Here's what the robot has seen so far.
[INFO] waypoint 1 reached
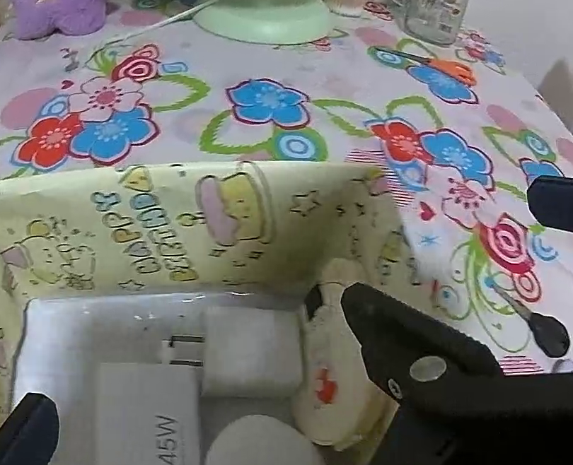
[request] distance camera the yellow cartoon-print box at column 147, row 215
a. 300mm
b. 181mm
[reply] b. 181mm
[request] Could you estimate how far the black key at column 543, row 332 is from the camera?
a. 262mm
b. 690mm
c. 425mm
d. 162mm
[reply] a. 262mm
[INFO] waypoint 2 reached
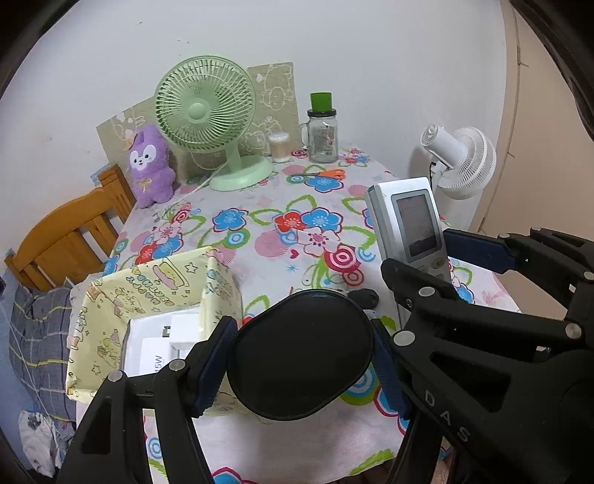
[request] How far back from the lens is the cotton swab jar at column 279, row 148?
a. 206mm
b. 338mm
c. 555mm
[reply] c. 555mm
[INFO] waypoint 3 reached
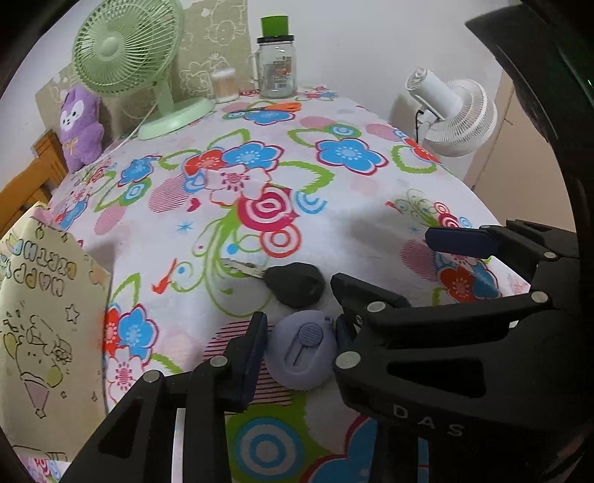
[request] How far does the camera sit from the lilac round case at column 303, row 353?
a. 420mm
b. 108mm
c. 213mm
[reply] b. 108mm
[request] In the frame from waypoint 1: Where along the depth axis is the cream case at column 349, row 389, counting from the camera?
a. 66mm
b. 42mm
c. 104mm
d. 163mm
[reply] d. 163mm
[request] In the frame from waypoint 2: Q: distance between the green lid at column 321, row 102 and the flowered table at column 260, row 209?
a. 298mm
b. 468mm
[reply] a. 298mm
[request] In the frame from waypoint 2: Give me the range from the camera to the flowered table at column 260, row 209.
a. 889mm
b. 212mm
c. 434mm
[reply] c. 434mm
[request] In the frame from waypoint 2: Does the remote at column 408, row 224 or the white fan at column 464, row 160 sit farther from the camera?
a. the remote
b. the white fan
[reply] b. the white fan
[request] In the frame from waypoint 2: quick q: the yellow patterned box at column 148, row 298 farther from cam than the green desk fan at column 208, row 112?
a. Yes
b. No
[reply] b. No
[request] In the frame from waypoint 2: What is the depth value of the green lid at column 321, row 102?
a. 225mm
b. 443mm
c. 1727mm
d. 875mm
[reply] b. 443mm
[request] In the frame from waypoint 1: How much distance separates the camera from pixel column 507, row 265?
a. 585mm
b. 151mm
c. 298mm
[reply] c. 298mm
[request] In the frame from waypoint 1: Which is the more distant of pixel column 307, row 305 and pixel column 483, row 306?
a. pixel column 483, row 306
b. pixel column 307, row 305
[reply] a. pixel column 483, row 306
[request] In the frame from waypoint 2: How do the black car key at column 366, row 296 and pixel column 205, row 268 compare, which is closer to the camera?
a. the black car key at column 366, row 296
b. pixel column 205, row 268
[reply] b. pixel column 205, row 268
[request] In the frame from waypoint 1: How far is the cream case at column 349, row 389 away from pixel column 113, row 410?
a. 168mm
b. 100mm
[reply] b. 100mm
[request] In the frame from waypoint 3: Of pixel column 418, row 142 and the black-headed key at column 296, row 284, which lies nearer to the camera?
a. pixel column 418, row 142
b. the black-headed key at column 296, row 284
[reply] b. the black-headed key at column 296, row 284
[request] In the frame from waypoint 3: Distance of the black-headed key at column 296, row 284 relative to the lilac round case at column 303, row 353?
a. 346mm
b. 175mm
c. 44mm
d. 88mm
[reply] c. 44mm
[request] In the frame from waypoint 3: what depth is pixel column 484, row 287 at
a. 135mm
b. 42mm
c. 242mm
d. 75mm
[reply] a. 135mm
